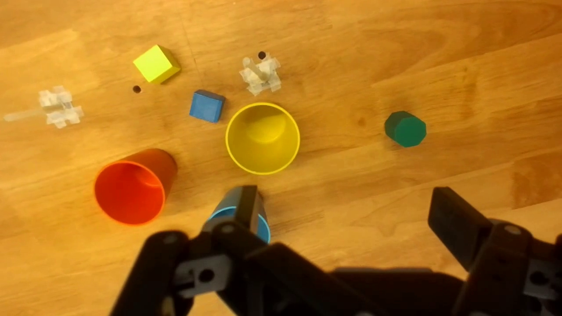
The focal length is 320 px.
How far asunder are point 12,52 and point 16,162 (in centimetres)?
14.2

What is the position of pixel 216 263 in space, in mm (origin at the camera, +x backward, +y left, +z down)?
(-113, 23, 36)

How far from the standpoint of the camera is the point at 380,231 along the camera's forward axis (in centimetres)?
47.1

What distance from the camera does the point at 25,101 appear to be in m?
0.400

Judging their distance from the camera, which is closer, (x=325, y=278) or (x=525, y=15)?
(x=325, y=278)

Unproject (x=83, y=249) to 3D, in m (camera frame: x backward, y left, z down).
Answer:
(-0.469, 0.289, 0.132)

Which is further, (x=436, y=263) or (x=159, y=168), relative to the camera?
(x=436, y=263)

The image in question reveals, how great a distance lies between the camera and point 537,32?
389 millimetres

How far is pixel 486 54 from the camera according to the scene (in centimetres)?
39.5

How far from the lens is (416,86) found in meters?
0.406

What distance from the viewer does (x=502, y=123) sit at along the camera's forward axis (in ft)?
1.390

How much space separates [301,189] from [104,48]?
302 millimetres

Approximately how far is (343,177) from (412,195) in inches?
4.02

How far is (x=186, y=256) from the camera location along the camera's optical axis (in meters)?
0.106

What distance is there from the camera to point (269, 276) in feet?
0.282

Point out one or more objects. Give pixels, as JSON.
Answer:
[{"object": "blue cup", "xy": [263, 229]}]

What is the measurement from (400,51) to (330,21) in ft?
0.305
